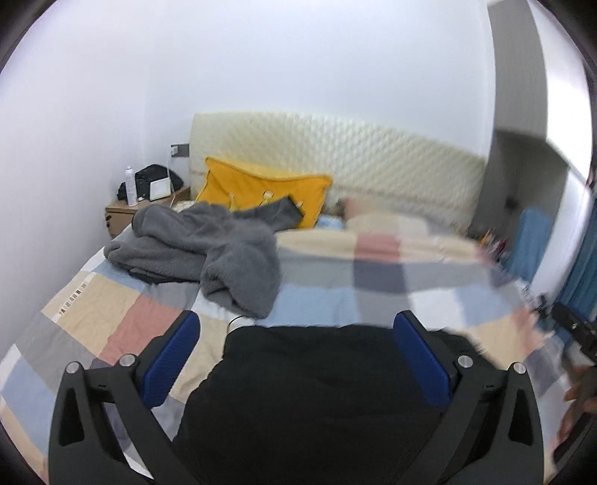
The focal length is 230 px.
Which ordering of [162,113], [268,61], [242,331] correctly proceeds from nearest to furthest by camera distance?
[242,331] → [268,61] → [162,113]

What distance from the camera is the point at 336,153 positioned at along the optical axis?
107.5 cm

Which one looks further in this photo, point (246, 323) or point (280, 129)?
point (280, 129)

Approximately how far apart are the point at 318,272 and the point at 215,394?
503 mm

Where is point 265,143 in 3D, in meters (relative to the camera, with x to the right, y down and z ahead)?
(-0.160, -0.523, 1.079)

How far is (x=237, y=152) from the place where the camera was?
3.629 feet

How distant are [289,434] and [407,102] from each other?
4.578 ft

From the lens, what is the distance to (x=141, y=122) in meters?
1.12

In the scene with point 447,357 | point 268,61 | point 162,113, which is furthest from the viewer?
point 162,113

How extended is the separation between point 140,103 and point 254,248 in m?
1.39

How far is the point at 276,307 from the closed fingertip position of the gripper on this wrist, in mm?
439

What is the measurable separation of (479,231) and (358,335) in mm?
1413

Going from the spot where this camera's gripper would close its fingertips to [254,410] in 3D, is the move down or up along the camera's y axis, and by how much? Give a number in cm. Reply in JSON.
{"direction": "down", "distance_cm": 15.0}

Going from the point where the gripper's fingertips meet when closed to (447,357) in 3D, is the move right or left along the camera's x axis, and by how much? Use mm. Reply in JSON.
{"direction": "right", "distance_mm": 58}

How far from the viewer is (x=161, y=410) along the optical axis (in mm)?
262

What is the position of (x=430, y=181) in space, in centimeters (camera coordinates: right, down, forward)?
(72.2, -35.1, 105.8)

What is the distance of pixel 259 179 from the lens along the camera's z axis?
104.2 centimetres

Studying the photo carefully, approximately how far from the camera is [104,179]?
3.104 ft

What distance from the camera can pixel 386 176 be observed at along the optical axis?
1.09 metres

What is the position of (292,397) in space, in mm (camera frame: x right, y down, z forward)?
(-4, 173, 223)

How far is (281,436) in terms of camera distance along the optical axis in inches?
7.12

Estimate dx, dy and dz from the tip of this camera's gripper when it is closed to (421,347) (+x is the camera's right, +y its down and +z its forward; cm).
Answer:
(5.2, 0.7, -5.3)

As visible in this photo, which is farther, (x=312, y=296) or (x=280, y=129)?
(x=280, y=129)

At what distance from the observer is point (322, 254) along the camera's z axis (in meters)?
0.75

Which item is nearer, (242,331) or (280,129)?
(242,331)

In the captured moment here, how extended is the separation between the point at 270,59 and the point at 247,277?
116.3 cm

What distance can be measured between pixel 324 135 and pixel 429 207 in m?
0.70
